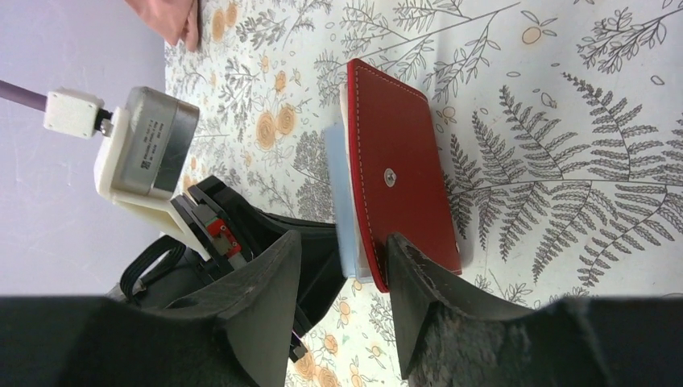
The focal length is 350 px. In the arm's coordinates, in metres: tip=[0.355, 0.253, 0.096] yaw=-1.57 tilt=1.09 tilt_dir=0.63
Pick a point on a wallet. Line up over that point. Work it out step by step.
Wallet: pixel (399, 199)
Going straight down, the gripper lands at: (433, 224)
Error right in the image ~ 0.005 m (measured in the arm's xy plane; from this camera angle, the point appears left of the landing spot)
Error up in the image ~ 0.016 m
Image right, in the arm's axes = (cos(yaw), sin(yaw)) = (cos(-1.57), sin(-1.57)) = (0.001, -1.000)
Image up, in the arm's axes = (-sin(yaw), cos(yaw)) = (1.000, 0.001)
Move = error right * image right + error up * image up = 0.005 * (0.001, -1.000) + 0.016 * (1.000, 0.001) = (0.016, -0.005) m
Target = tip + move = (0.355, 0.253) + (0.016, -0.005) = (0.371, 0.248) m
Distance to move = sqrt(0.016**2 + (-0.005)**2) = 0.017 m
Lined up before the move (within 0.02 m)? 0.017 < 0.02, so yes
